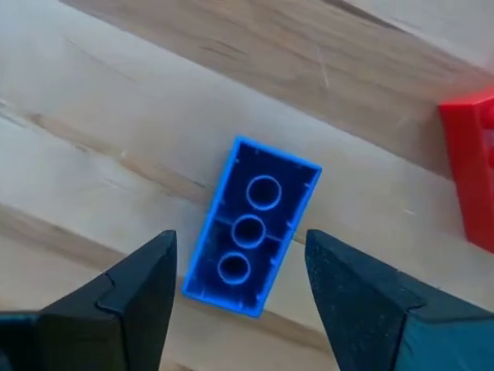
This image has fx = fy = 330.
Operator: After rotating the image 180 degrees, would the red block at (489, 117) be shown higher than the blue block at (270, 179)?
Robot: no
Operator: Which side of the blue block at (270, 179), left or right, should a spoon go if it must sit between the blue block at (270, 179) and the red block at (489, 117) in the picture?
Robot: right
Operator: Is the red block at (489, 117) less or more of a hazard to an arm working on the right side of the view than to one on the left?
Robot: more
